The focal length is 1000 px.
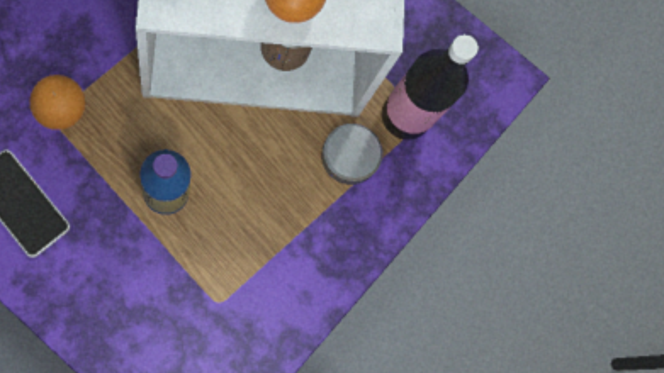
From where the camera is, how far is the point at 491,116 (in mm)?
1526

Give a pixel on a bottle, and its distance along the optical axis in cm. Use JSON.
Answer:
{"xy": [428, 89], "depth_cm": 130.0}

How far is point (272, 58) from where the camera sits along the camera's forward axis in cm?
143.9

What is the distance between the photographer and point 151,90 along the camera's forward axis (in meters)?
1.440

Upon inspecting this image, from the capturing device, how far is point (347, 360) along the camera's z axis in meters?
2.223

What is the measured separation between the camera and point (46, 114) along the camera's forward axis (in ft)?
4.449

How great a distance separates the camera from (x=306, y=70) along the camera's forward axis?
1.483 m

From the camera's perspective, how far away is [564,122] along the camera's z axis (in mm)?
2415

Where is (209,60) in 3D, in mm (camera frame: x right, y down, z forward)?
(-180, -187, 1463)

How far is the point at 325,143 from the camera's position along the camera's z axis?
1.444 m

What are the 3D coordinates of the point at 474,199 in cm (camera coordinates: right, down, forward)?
(32.1, 2.8, 234.4)
